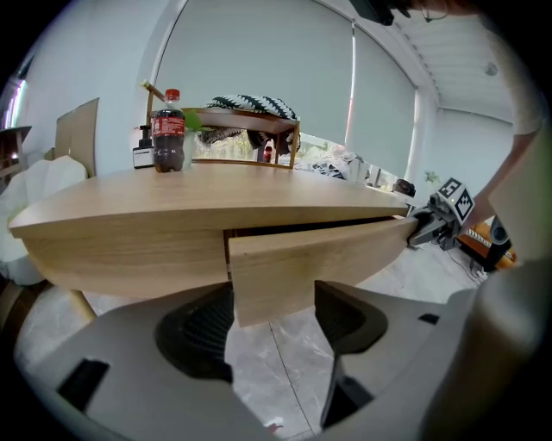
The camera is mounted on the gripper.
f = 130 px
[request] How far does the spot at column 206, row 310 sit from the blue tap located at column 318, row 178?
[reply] I don't see any blue tap in this image.
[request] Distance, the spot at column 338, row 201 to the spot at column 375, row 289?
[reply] around 70.5 centimeters
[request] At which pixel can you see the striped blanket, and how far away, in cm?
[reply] column 254, row 103, 39.8 centimeters
